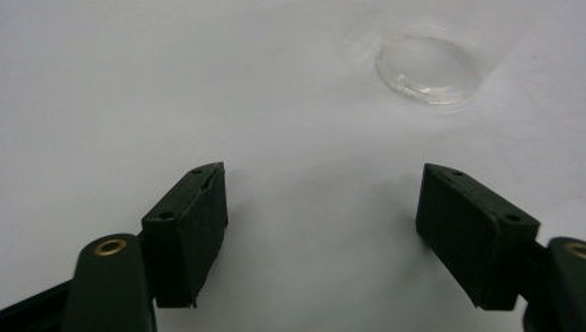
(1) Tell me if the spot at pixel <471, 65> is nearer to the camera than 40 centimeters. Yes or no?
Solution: Yes
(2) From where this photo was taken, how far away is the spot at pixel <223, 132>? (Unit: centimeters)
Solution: 13 centimeters
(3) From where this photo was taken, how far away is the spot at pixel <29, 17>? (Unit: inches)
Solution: 7 inches
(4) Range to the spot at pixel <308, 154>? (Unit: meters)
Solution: 0.12 meters
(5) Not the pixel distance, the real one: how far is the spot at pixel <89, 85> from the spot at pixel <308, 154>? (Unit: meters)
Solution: 0.11 meters
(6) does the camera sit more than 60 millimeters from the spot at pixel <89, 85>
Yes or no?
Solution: Yes
